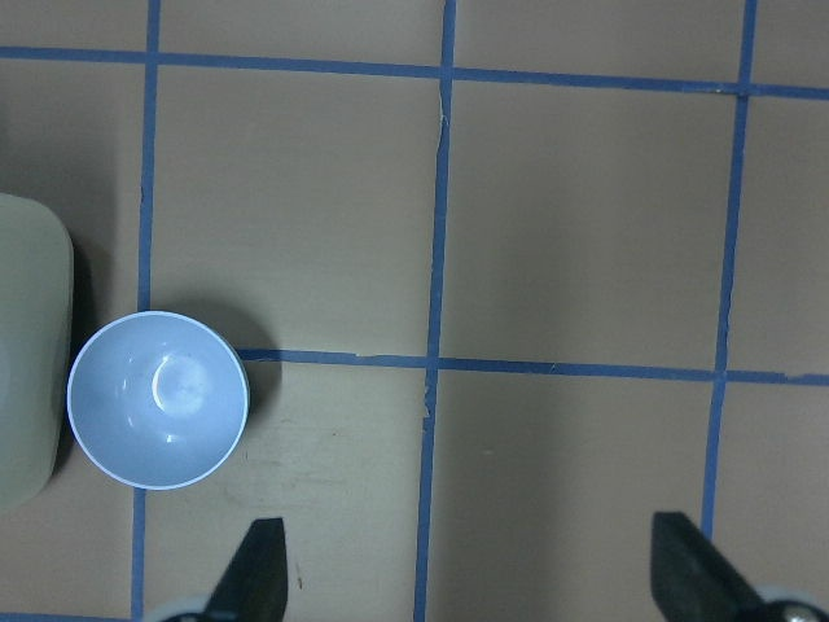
On which side, left or right, of the fingers is the bowl near (157, 391)? -> Left
